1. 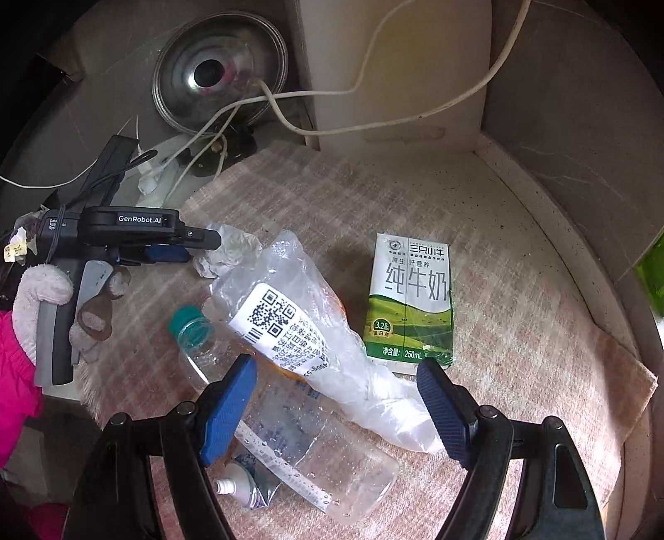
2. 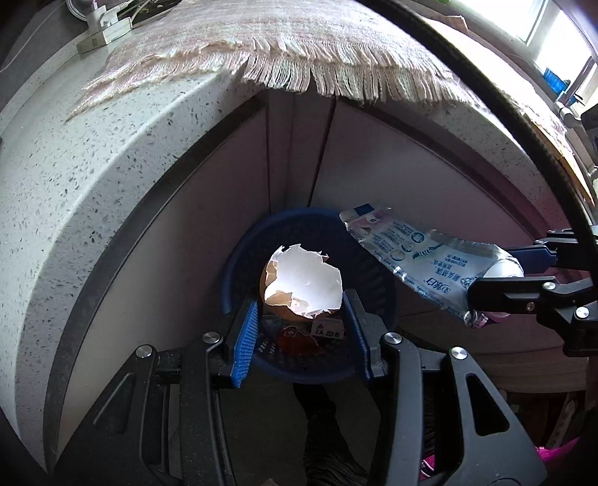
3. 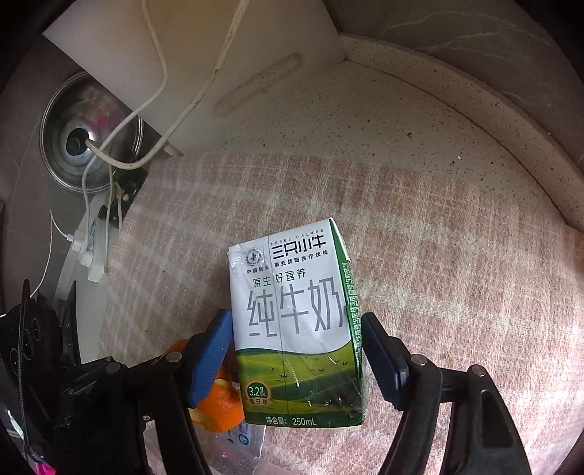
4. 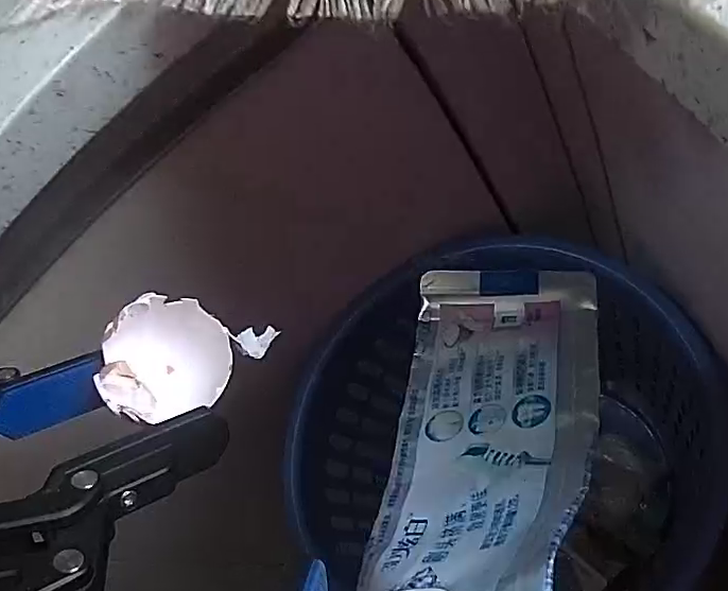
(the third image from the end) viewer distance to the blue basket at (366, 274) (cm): 38.9
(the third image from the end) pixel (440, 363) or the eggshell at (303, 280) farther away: eggshell at (303, 280)
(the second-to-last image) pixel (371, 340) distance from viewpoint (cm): 9.0
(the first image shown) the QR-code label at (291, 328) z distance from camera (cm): 8.5
